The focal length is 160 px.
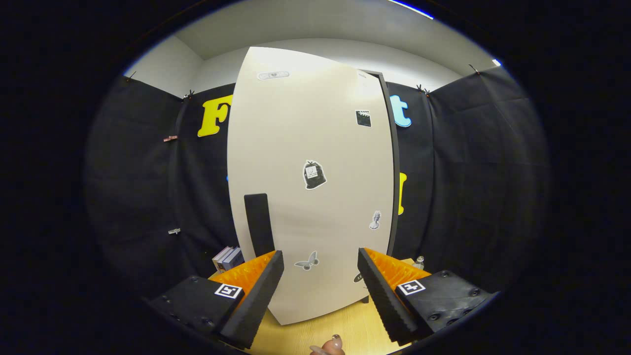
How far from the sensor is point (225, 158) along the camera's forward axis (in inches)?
29.53

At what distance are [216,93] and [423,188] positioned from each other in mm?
1474

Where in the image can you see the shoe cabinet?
[315,197]

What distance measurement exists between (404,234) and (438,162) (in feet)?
1.92

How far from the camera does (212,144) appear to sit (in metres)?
0.73

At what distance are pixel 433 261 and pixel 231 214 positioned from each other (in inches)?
52.32

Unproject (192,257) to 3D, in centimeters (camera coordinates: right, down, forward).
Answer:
(-80.8, 53.6, 68.1)

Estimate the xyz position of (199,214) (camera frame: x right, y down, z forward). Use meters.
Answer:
(-0.682, 0.202, 0.726)

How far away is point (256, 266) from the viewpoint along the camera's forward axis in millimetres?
105

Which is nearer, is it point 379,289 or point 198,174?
point 379,289

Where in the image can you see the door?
(296, 148)

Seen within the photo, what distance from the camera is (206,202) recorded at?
0.73m

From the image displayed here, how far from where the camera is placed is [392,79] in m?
0.81

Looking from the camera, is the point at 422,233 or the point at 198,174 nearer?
the point at 198,174

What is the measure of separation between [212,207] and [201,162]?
0.30 m

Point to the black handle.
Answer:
[259,222]

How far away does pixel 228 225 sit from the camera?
0.76 meters

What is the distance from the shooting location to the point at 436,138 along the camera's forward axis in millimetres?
794

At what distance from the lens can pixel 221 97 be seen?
0.71 m

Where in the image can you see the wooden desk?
(320, 330)

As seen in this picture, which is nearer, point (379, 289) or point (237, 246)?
point (379, 289)
